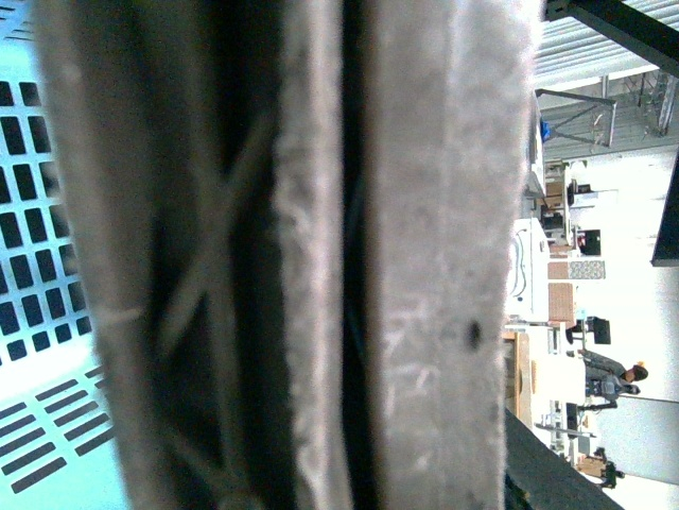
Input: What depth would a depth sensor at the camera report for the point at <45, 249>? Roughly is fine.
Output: Roughly 27 centimetres.
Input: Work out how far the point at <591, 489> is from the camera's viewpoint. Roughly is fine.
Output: Roughly 7 centimetres.
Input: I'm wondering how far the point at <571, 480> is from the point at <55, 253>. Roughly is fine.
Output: Roughly 31 centimetres.
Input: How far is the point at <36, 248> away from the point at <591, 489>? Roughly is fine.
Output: Roughly 31 centimetres.
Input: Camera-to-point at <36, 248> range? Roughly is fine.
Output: Roughly 27 centimetres.
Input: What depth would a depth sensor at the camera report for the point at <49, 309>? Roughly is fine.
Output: Roughly 28 centimetres.
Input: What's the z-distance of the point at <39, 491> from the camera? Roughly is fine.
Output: Roughly 22 centimetres.
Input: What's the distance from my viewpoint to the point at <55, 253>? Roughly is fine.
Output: Roughly 28 centimetres.
